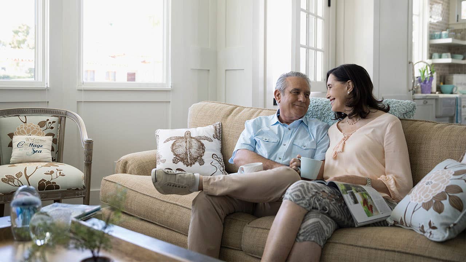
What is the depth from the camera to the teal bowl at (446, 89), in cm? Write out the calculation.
Opposite edges: (439, 87), (454, 87)
Physical size across the view ≈ 19.5 cm
Apparent size = 454 - 439 = 15 px
Focal length ≈ 430 px
Depth = focal length × physical size / apparent size = 430 × 19.5 / 15 = 559.0 cm
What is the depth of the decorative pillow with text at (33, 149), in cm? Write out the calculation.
Opposite edges: (12, 149), (51, 149)
Physical size across the view ≈ 26.6 cm
Apparent size = 51 - 12 = 39 px
Depth = focal length × physical size / apparent size = 430 × 26.6 / 39 = 293.3 cm
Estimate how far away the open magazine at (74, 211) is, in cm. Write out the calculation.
Opposite edges: (40, 209), (96, 212)
Physical size across the view ≈ 23.4 cm
Apparent size = √((96 - 40)² + (212 - 209)²) = 56 px
Depth = focal length × physical size / apparent size = 430 × 23.4 / 56 = 179.7 cm
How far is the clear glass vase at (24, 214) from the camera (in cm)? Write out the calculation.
Opposite edges: (31, 186), (15, 239)
Physical size across the view ≈ 19.6 cm
Apparent size = √((31 - 15)² + (239 - 186)²) = 55 px
Depth = focal length × physical size / apparent size = 430 × 19.6 / 55 = 153.2 cm
